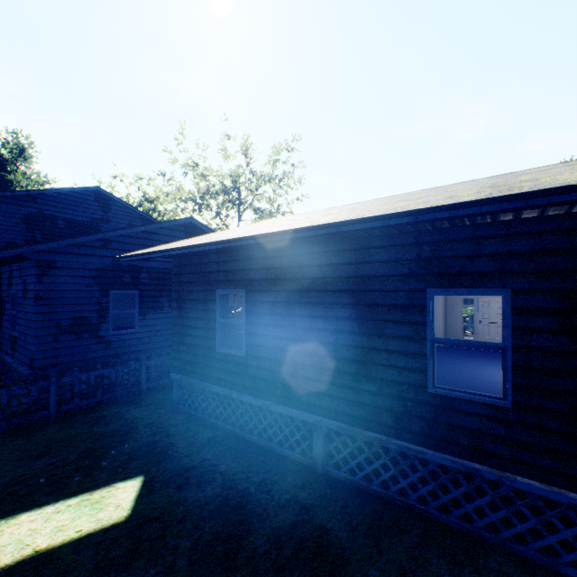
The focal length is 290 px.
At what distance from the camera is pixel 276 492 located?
507cm

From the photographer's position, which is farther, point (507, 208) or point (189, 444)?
point (189, 444)

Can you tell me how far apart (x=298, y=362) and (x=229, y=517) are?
8.99ft

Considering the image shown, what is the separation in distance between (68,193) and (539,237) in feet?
73.5

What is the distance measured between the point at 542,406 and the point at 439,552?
240 centimetres

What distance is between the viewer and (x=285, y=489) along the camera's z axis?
516cm

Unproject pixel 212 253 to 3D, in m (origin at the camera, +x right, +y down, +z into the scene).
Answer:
(-1.97, -0.90, 7.47)

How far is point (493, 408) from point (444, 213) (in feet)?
9.26

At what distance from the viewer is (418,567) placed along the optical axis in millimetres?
3693

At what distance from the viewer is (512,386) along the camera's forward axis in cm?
386

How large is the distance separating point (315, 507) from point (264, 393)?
2.35 metres

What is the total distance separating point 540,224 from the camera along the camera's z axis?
12.1 feet

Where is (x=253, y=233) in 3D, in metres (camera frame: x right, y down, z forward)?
(-0.62, -0.97, 5.14)

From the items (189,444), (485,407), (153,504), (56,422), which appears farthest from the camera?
(56,422)

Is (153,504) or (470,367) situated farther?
(470,367)

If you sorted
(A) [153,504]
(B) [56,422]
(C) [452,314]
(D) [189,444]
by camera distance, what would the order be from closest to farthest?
1. (A) [153,504]
2. (D) [189,444]
3. (B) [56,422]
4. (C) [452,314]

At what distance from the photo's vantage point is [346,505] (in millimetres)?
4766

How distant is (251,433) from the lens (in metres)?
7.18

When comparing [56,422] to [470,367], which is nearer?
[56,422]

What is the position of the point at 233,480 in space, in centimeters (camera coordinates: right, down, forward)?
(-102, 359, 541)

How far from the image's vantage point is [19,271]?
982 cm

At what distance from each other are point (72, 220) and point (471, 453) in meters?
22.0

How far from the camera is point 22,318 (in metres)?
9.57
